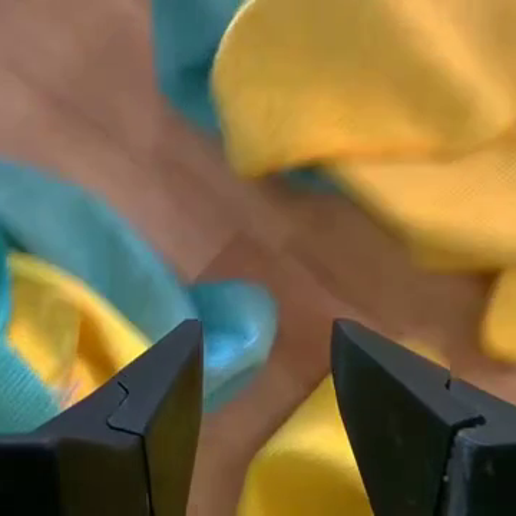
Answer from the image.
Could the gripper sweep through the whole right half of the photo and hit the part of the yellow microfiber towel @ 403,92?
Yes

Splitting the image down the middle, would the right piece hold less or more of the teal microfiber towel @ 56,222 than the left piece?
Less

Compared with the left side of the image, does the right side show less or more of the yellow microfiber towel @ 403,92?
More

